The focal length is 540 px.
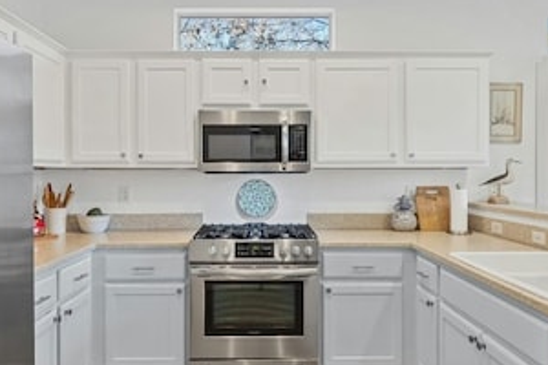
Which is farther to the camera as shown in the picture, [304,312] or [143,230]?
[143,230]

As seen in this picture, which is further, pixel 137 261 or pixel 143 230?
pixel 143 230

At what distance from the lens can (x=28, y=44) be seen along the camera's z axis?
2.96 metres

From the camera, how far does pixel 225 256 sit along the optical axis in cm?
313

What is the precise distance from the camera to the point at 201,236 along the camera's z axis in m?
3.29

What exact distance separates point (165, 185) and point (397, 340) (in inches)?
73.8

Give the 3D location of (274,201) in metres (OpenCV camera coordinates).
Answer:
(0.00, 0.14, 3.89)

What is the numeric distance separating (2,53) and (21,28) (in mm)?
1336

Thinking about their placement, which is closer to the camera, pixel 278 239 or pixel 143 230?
pixel 278 239

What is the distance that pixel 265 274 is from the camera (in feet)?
10.3

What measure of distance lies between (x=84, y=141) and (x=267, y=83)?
4.14 feet

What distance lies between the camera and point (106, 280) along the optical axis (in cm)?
316

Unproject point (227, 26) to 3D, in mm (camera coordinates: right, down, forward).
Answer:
(-345, -1148, 3957)

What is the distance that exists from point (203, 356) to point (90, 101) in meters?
1.79

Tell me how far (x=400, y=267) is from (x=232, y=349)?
108cm

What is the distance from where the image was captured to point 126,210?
3855 millimetres

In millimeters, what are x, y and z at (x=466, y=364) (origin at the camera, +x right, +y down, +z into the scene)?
(832, 786, 2360)

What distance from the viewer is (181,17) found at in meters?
3.92

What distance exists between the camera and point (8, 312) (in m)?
1.72

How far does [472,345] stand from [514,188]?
6.58 ft

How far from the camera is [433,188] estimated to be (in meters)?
3.85
